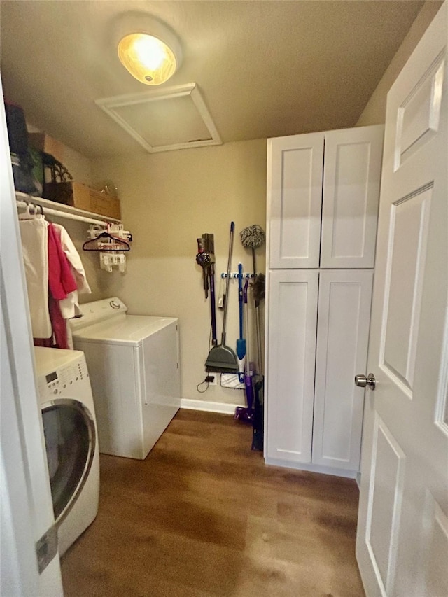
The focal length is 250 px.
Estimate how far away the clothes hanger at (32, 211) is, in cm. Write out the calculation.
Edge pixels: (17, 209), (42, 209)
Real span ≈ 14.7 cm
Span in the image = 42 - 17 = 25 px
Distance = focal length × real span / span in the image = 250 × 14.7 / 25 = 147.0 cm
